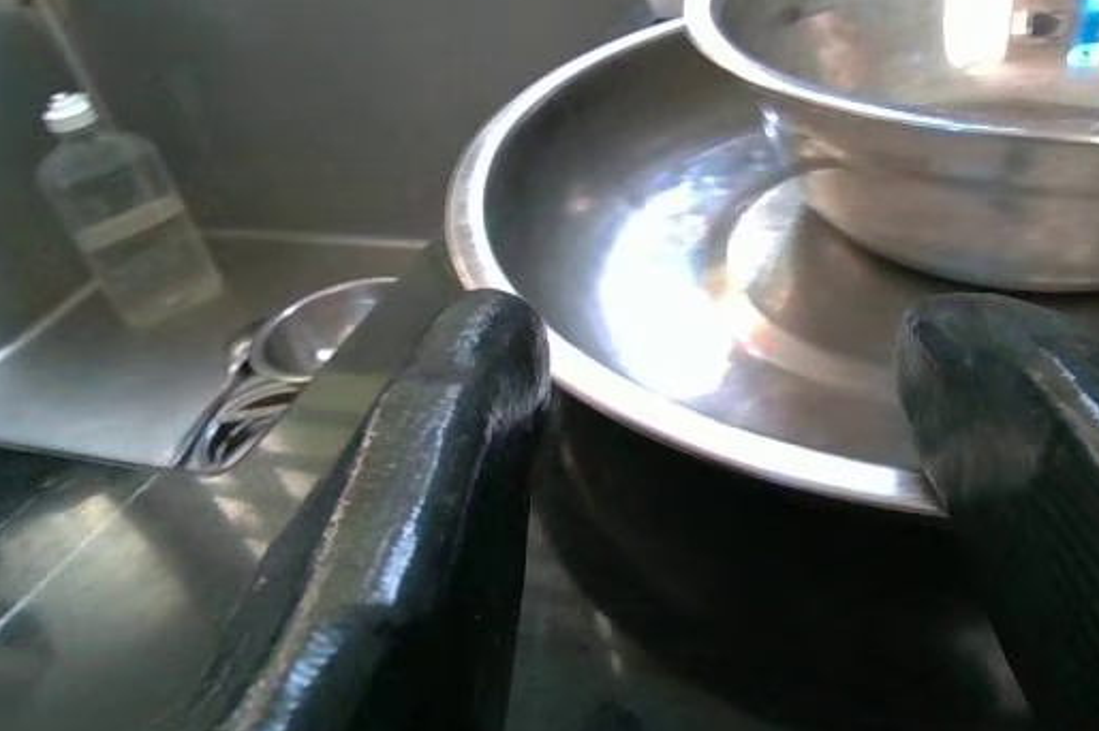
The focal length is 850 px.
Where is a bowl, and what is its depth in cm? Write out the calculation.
Position in the image: (291, 347)
Endpoints: (263, 375), (358, 280)
Span in pixels = √((358 - 263)² + (375 - 280)²) = 134 px
Real span ≈ 8.6 cm
Depth = focal length × real span / span in pixels = 850 × 8.6 / 134 = 54.6 cm
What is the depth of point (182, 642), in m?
0.125
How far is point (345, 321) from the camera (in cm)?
55.3
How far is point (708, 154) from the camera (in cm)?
21.6
